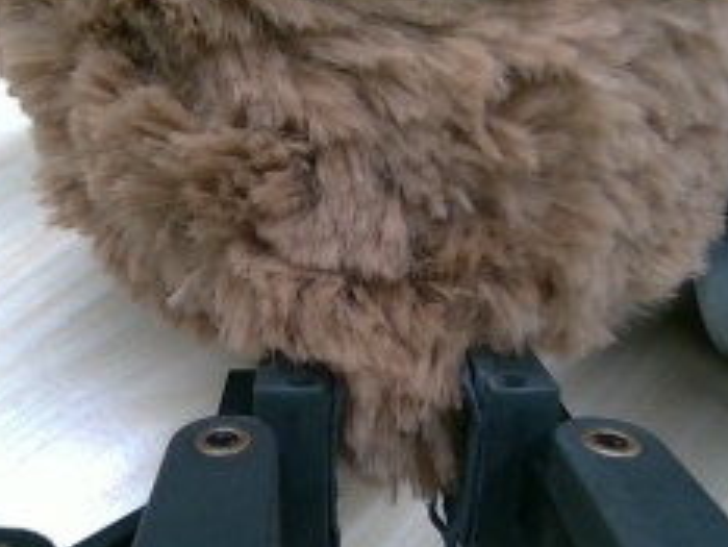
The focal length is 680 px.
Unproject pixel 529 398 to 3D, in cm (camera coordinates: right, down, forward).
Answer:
(1.9, 1.5, 8.0)

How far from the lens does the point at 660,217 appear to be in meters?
0.090

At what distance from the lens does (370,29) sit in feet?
0.248

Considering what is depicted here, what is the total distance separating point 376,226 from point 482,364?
0.022 meters

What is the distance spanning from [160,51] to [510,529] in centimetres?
7.1

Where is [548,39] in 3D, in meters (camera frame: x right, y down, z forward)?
(0.020, -0.025, 0.076)

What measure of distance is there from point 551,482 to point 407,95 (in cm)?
4.6

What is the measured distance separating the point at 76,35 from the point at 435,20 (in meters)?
0.042

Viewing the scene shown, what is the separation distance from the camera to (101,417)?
0.148 m

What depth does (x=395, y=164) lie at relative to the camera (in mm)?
80

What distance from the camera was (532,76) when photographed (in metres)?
0.077

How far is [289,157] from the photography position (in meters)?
0.079

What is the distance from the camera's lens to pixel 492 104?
7.9cm

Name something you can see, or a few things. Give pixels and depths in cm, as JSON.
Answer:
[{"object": "brown plush", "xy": [392, 210], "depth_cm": 8.1}]

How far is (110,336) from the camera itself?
161 mm

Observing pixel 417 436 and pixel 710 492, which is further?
pixel 710 492

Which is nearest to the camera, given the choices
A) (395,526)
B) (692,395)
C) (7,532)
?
(7,532)

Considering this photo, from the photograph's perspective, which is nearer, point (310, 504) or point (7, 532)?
point (7, 532)
